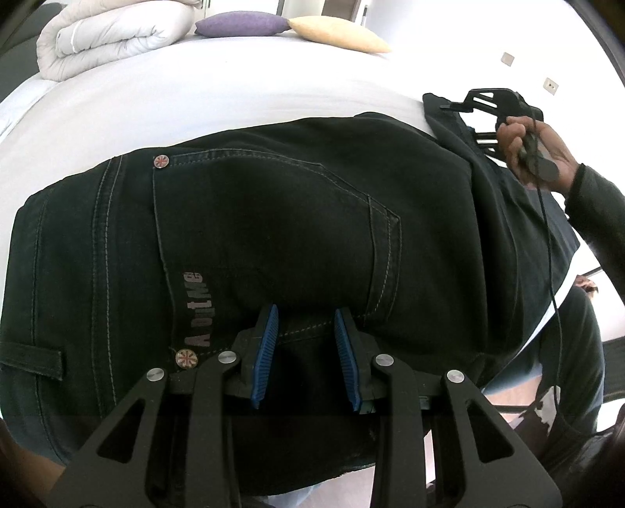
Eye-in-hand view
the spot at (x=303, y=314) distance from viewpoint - 12.9 centimeters
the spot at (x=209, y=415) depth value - 5.1 centimeters
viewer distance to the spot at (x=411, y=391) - 6.3 centimeters
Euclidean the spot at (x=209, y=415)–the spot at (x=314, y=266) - 9.3 centimeters
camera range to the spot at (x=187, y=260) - 12.1 centimeters
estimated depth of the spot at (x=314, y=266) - 13.0 centimeters
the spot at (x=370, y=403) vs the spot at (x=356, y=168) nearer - the spot at (x=370, y=403)
